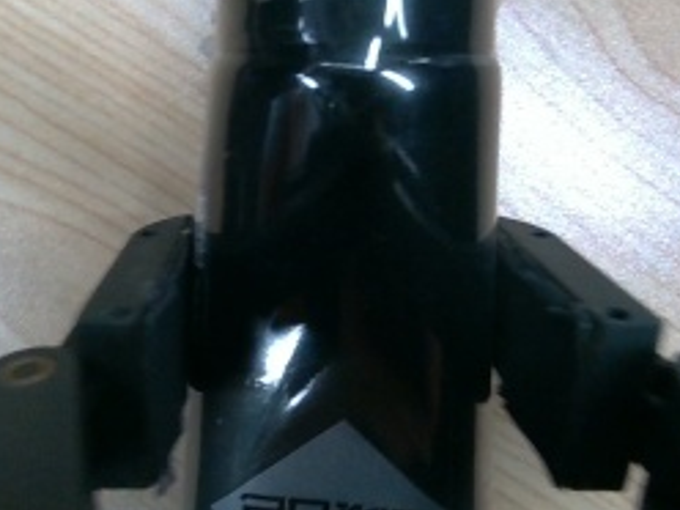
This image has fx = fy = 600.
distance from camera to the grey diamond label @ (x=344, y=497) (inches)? Estimated at 3.2 inches.
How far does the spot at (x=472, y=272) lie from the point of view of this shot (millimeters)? Its depth is about 80 millimeters.
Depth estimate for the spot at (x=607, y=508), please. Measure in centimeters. About 12.1 centimeters.
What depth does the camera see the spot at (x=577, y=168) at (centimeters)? The spot at (x=577, y=168) sits about 11.1 centimeters away.
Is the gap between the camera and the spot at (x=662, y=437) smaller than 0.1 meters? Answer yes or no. yes
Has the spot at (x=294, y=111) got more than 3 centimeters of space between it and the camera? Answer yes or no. yes
